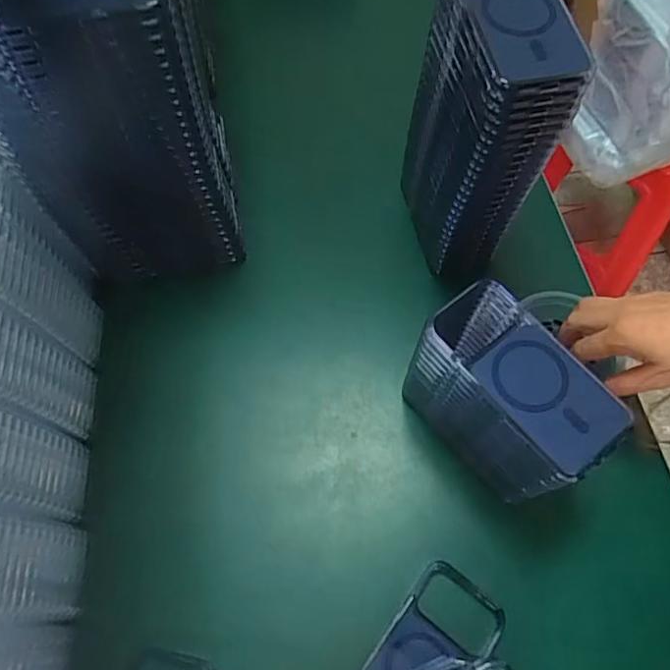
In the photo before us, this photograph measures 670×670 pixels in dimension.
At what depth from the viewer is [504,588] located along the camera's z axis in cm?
49.2

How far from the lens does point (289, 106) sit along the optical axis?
1130 mm

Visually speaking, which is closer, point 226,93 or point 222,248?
point 222,248

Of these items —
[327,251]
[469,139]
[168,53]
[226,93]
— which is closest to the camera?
[168,53]

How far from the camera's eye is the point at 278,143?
120.7 cm

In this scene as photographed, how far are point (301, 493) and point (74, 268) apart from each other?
32.7cm

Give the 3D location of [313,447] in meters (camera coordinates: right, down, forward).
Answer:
(-0.020, 0.108, 0.554)

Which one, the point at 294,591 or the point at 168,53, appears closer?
the point at 168,53

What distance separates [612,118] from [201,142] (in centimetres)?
81.1

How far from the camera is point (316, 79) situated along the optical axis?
1.071 m

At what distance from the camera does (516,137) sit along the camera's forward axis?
0.420 metres

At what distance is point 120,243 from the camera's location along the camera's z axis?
596 mm

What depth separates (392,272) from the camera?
65.8 cm

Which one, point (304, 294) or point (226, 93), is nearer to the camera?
point (304, 294)

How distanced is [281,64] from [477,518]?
0.880 m

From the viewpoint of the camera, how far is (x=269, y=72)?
3.426ft

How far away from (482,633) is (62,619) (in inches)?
13.09

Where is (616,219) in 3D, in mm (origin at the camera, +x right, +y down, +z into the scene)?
(869, -357, 1693)

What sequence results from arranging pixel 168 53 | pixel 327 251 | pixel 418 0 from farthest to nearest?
1. pixel 418 0
2. pixel 327 251
3. pixel 168 53

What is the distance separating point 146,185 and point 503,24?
36.4cm

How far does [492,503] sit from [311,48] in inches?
33.62

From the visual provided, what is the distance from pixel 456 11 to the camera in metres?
0.417

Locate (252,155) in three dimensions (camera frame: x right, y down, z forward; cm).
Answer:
(-18.0, -39.5, 121.4)
